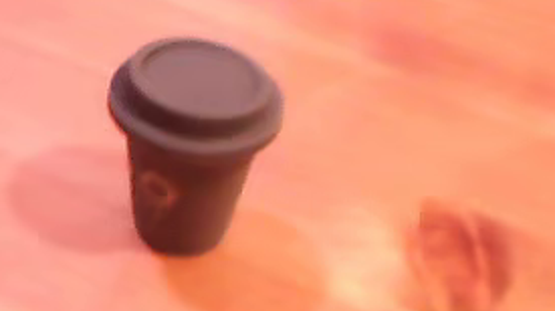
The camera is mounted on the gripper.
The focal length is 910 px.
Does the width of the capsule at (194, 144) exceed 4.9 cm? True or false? false
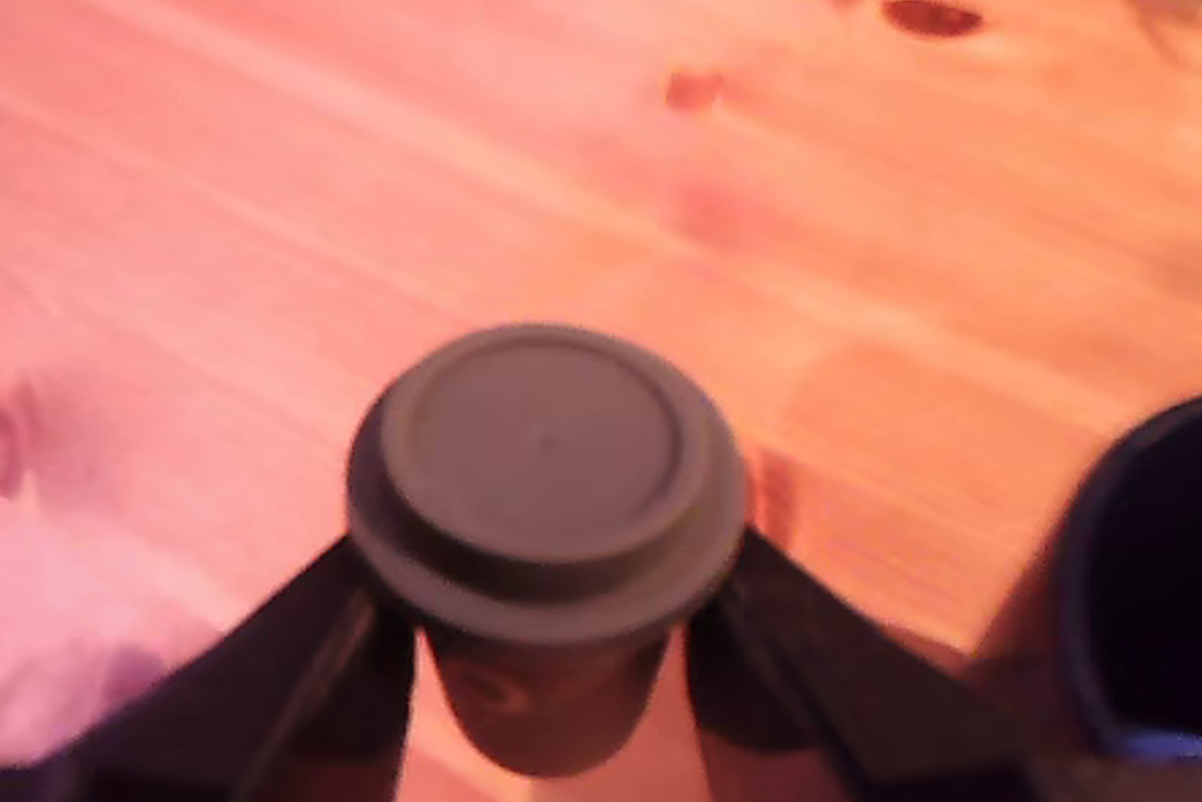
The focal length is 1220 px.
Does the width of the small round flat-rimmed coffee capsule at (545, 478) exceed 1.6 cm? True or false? true
